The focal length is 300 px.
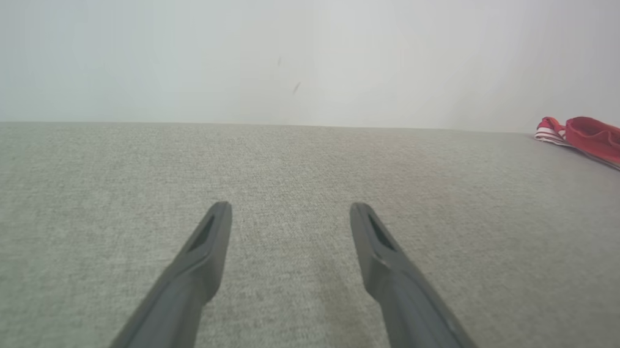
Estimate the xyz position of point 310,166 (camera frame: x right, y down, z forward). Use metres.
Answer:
(0.000, -0.005, 0.198)

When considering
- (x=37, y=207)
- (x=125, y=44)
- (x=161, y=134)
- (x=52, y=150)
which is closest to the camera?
(x=37, y=207)

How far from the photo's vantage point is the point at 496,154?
31.7cm

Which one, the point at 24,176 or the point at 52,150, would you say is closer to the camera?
the point at 24,176

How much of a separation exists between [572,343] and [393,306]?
0.288ft

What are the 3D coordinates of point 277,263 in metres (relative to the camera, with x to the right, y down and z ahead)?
(-0.013, 0.035, 0.115)

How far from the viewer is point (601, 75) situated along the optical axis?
75.3cm

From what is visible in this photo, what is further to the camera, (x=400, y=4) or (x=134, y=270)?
(x=400, y=4)

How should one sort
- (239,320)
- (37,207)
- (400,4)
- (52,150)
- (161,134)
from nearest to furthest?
(239,320) → (37,207) → (52,150) → (161,134) → (400,4)

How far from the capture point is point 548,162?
0.332 meters

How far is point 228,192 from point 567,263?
179mm

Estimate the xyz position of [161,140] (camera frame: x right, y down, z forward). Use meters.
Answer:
(-0.101, -0.023, 0.195)

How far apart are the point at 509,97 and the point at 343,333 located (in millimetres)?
739

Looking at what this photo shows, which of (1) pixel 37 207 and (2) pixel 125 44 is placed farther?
(2) pixel 125 44

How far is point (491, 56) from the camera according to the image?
605mm

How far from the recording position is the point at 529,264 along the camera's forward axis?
0.493ft

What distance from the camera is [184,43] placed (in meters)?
0.391

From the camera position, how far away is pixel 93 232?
0.107 metres

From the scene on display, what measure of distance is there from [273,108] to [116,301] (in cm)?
42.2

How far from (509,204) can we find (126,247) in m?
0.228

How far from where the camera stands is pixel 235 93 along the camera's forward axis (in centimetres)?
44.8

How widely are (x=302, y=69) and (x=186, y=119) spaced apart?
19.1cm

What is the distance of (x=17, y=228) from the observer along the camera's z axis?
3.97 inches
